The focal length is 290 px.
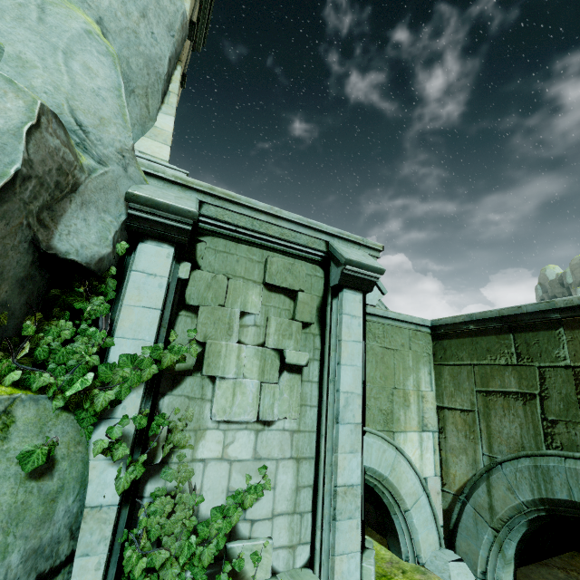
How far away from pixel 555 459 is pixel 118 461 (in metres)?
6.42

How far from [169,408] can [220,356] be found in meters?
0.98

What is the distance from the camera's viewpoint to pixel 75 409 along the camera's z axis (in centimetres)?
325

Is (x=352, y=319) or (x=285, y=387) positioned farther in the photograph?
(x=352, y=319)

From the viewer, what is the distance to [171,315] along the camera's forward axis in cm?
420

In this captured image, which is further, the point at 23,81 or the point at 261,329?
the point at 261,329

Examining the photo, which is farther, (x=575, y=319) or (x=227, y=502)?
(x=575, y=319)

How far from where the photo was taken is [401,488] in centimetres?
566

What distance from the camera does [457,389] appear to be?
6.39 m

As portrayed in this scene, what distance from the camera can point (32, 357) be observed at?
304 centimetres

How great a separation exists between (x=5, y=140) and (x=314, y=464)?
18.2 feet

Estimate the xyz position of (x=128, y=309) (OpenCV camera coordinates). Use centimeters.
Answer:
(-214, 26, 383)

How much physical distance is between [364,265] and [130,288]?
3835 millimetres

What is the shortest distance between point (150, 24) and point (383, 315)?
7088 mm

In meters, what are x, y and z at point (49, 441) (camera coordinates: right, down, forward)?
(-2.25, 1.42, 2.72)

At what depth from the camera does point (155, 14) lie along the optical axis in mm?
5180

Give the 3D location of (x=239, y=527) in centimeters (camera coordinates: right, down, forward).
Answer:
(-72, 342, 417)

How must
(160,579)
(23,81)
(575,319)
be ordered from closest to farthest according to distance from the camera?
(23,81) → (160,579) → (575,319)

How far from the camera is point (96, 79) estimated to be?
3756 millimetres

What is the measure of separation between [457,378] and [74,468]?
6.88 metres

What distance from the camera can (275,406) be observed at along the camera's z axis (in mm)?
4652

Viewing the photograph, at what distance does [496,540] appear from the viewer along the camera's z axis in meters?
5.12

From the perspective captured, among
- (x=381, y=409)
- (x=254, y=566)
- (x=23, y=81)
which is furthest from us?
(x=381, y=409)
